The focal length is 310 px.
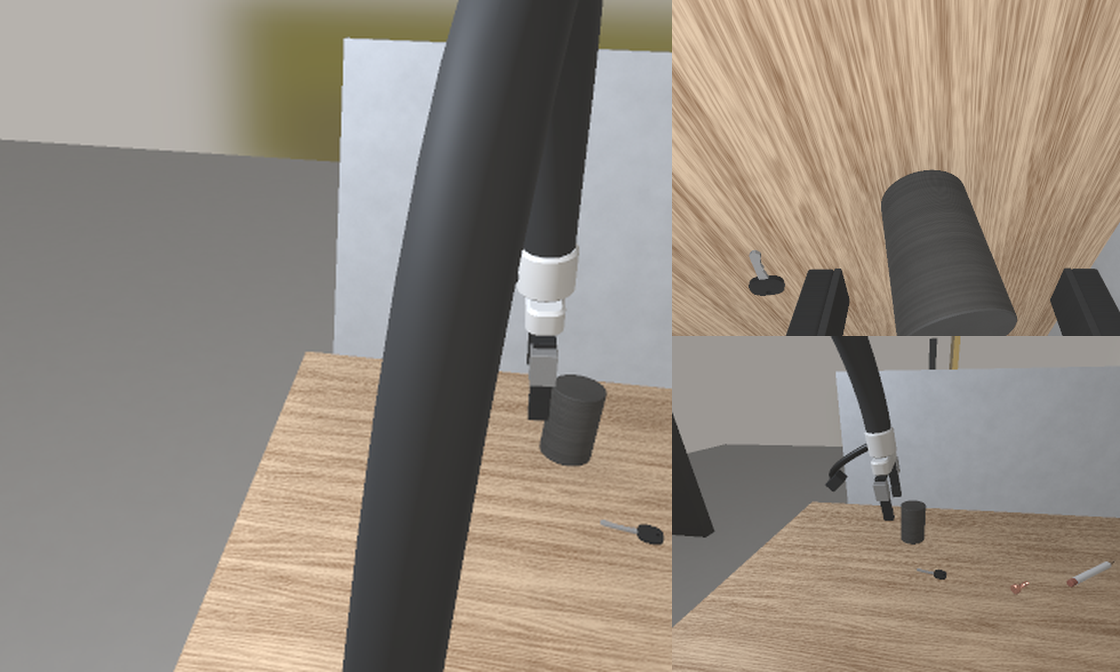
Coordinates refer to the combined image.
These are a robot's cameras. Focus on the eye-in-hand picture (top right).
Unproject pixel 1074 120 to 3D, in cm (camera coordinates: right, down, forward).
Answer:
(10.1, -2.7, 16.5)

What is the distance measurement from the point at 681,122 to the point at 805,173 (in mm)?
56

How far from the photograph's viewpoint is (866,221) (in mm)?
200

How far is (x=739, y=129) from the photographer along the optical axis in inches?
5.70

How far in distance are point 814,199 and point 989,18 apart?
129mm

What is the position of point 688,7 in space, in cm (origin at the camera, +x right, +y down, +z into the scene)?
(-7.0, -5.4, 11.1)

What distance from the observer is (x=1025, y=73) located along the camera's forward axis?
0.142 metres

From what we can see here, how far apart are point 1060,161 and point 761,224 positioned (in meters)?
0.186

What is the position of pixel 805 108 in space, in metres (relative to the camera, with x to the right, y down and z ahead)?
(-0.040, -0.027, 0.141)

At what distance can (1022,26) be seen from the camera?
5.00 inches

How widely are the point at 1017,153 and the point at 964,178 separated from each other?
35 millimetres

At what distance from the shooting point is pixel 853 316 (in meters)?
0.291

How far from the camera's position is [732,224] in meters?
0.186

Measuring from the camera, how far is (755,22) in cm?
11.6

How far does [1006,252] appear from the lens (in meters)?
0.253

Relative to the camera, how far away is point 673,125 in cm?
14.0
